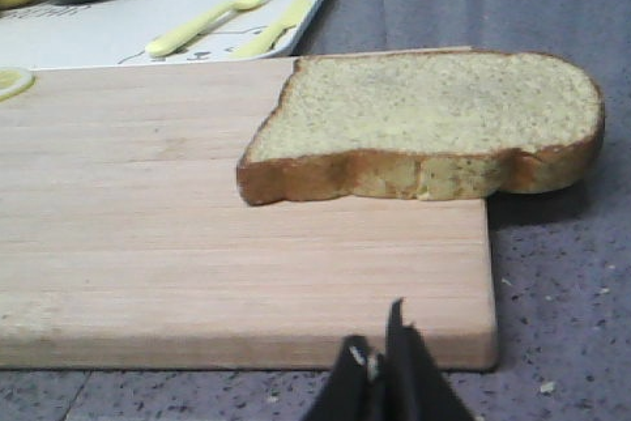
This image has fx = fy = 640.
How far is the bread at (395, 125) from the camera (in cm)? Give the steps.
Physical span ≈ 13.8 cm
Edges: (259, 129), (604, 120)
Apparent span = √((604 - 259)² + (129 - 120)²) = 345 px
Distance from the camera = focal length × physical span / apparent span = 640 × 13.8 / 345 = 25.6 cm
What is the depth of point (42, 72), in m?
0.41
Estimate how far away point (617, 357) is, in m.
0.19
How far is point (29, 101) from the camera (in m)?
0.37
